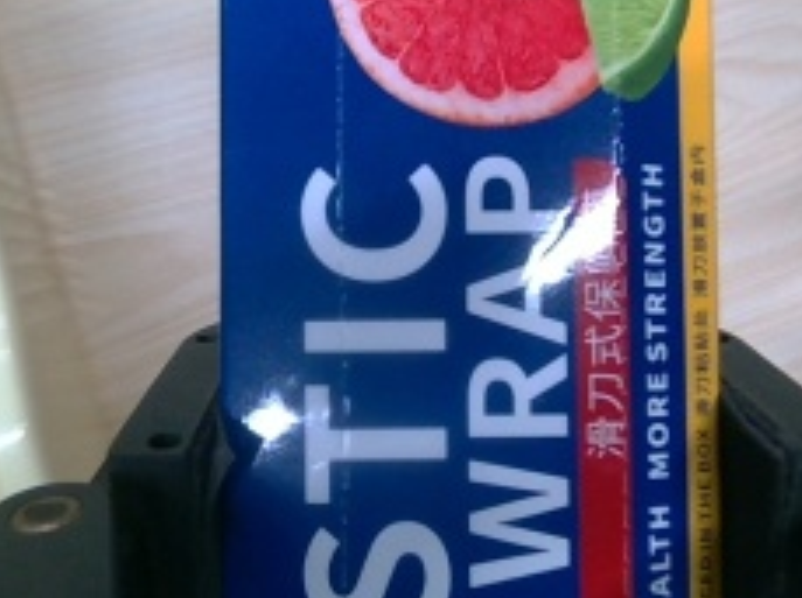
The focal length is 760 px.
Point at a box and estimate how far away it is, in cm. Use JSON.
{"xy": [460, 361], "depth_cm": 8.1}
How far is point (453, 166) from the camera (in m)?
0.082
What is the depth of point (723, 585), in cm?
8.1
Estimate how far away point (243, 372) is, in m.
0.081
